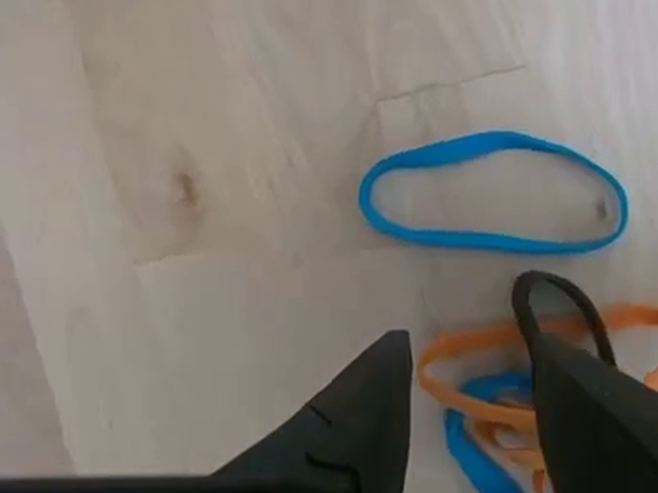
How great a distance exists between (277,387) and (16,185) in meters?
0.11

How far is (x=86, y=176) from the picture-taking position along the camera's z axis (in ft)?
0.68

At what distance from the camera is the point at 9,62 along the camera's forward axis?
21.1cm

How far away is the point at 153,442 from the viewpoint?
21.2cm

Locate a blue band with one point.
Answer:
(492, 190)

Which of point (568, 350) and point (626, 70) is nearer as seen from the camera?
point (568, 350)

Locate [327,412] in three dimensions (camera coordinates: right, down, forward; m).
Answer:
(0.000, 0.021, 0.072)

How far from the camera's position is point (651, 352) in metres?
0.16

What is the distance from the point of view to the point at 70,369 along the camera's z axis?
21.9 cm

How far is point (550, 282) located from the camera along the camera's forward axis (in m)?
0.16

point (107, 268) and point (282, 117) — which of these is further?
point (107, 268)

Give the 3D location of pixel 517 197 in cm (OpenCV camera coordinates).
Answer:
(5.6, -1.5, 16.5)

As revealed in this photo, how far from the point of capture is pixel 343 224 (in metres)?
0.18

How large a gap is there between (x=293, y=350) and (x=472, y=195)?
77 millimetres

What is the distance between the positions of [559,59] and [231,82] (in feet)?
0.33

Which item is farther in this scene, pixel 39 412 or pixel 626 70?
pixel 39 412

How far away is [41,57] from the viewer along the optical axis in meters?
0.21
